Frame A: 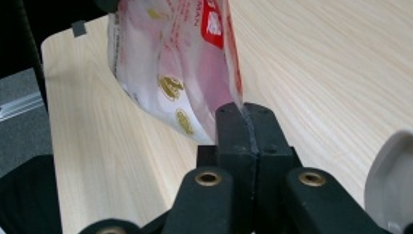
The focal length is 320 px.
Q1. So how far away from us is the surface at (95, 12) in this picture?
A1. Maybe 1.196 metres.

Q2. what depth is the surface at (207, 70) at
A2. Close to 0.134 metres.

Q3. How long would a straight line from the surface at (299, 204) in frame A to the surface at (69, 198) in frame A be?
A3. Close to 0.319 metres.

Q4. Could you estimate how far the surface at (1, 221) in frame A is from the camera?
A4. It's roughly 0.398 metres from the lens.

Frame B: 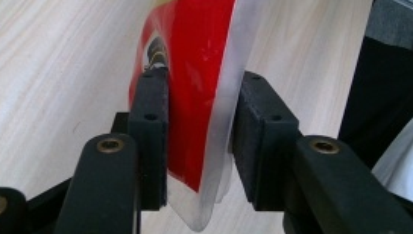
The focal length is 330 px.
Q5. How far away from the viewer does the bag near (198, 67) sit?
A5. 0.095 metres.

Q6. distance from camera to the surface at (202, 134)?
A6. Looks like 0.099 metres.

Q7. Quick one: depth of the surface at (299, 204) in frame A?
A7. It's about 0.066 metres away.

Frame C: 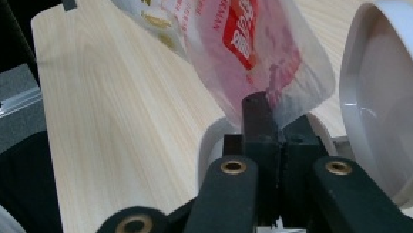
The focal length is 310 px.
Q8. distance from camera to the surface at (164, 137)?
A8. 0.321 metres, roughly.

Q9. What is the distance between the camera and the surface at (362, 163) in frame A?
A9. Close to 0.302 metres.

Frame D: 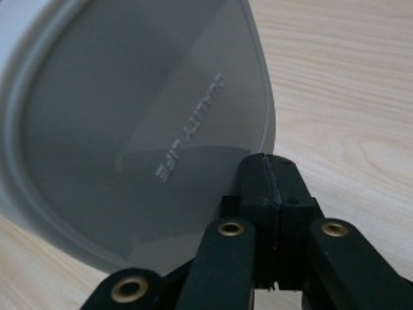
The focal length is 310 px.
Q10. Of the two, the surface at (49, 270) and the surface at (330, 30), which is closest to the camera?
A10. I'd say the surface at (49, 270).

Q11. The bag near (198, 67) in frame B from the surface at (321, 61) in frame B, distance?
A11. My estimate is 0.224 metres.

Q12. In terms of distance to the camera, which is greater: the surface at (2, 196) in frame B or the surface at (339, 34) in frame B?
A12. That's the surface at (339, 34) in frame B.

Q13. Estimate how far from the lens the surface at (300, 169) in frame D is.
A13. It's roughly 0.220 metres from the lens.

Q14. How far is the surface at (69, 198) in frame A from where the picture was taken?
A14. 0.333 metres from the camera.

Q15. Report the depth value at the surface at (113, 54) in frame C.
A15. About 0.426 metres from the camera.

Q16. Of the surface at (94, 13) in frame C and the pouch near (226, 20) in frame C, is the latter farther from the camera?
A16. No

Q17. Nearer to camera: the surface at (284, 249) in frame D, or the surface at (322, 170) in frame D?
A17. The surface at (284, 249) in frame D is closest.

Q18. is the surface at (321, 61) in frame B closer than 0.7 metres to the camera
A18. Yes

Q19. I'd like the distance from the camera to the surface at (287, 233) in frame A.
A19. 0.077 metres from the camera.

